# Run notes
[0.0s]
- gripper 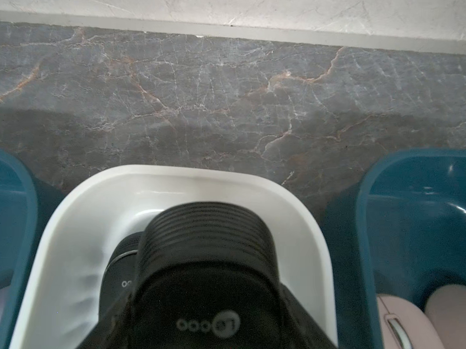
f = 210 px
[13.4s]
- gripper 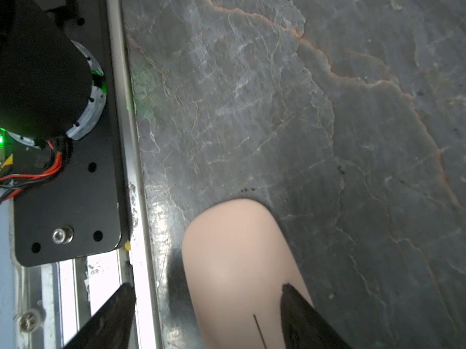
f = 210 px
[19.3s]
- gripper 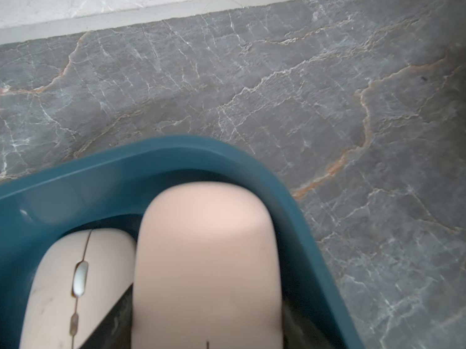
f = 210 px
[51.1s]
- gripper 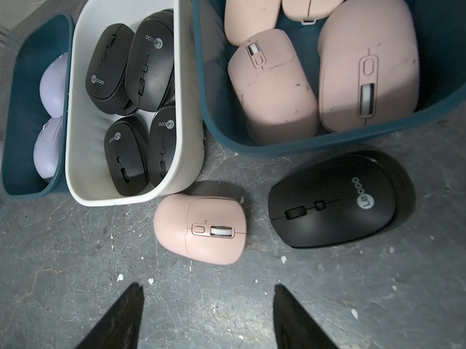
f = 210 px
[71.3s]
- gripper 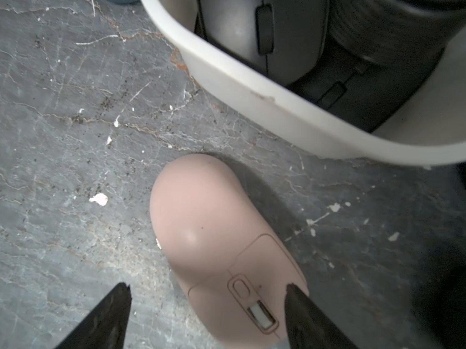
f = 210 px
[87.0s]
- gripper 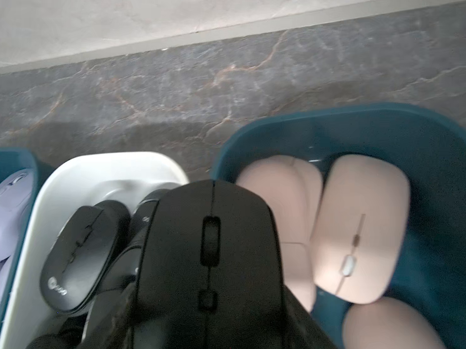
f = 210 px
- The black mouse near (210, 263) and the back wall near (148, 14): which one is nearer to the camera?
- the black mouse
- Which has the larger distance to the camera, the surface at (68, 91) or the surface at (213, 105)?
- the surface at (68, 91)
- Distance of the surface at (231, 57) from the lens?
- 263 millimetres
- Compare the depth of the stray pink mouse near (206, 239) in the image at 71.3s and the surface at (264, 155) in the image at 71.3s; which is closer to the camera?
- the stray pink mouse near (206, 239) in the image at 71.3s
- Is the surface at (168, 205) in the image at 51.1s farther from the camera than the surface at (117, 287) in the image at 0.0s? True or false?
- true
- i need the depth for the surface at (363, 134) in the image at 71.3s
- 74 millimetres
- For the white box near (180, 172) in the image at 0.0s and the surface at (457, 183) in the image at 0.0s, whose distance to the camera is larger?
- the surface at (457, 183) in the image at 0.0s
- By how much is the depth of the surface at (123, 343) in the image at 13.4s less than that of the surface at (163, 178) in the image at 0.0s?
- 50 millimetres
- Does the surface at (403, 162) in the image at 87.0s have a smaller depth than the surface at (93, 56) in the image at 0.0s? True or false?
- true
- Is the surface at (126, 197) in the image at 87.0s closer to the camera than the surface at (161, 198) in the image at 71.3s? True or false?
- false
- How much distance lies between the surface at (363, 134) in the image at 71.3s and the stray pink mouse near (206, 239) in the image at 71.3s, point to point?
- 77 millimetres
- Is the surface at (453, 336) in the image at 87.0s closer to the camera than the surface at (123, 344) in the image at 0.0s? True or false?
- false
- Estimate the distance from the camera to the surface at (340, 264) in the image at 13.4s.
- 129 millimetres
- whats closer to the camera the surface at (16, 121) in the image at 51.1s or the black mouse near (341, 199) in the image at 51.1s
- the black mouse near (341, 199) in the image at 51.1s
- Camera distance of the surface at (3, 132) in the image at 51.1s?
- 433 millimetres
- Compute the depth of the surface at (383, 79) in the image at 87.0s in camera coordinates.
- 226 millimetres
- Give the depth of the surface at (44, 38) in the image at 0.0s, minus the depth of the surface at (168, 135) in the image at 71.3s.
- 79 millimetres
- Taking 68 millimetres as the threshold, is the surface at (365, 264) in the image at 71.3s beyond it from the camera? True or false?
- true
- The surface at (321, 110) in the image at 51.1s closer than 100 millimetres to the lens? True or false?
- false
